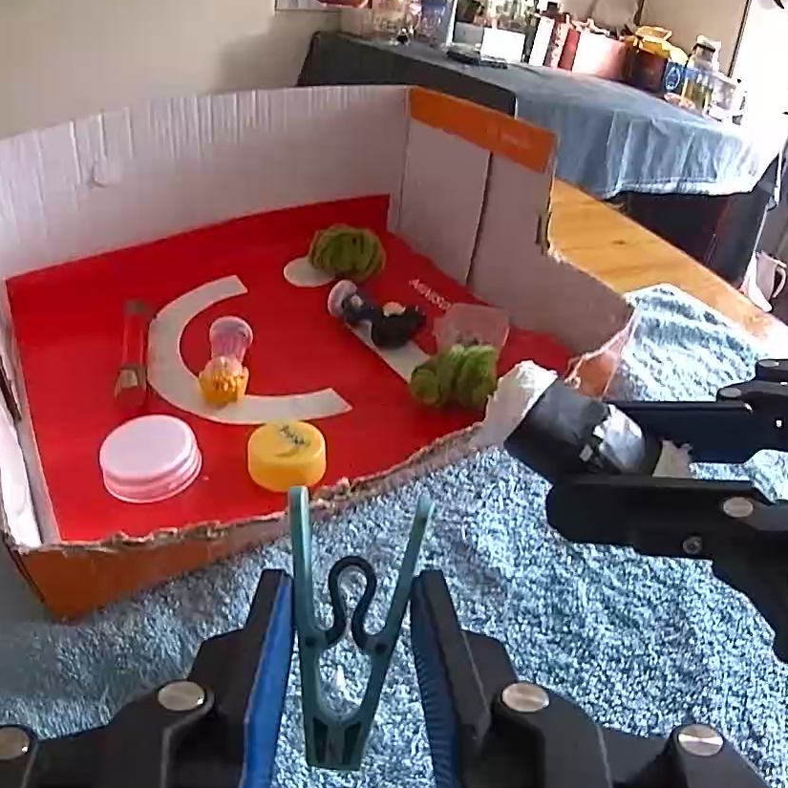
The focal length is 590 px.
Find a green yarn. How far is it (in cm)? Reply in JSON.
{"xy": [342, 248], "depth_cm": 32.0}
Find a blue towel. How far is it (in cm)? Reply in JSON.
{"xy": [634, 636], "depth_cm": 18.9}
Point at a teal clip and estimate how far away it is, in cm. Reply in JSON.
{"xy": [331, 739], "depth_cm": 10.9}
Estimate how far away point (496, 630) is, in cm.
19.0
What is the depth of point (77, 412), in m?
0.24
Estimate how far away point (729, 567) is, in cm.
11.5
